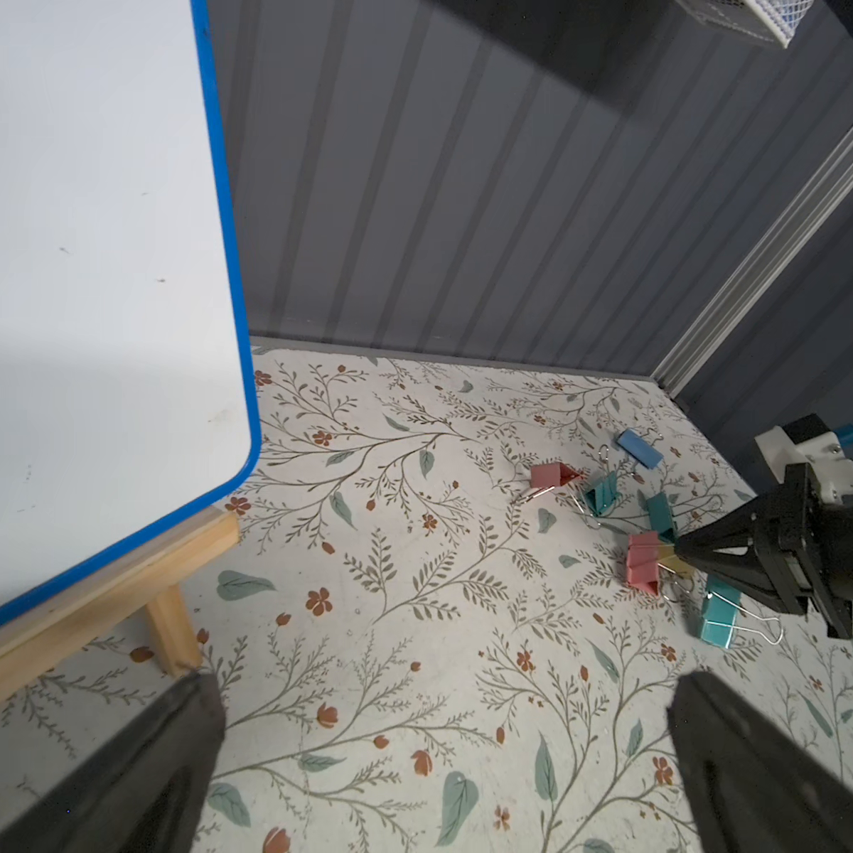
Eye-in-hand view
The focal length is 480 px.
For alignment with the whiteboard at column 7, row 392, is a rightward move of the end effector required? no
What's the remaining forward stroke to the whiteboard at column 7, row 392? Roughly 6.8 centimetres.
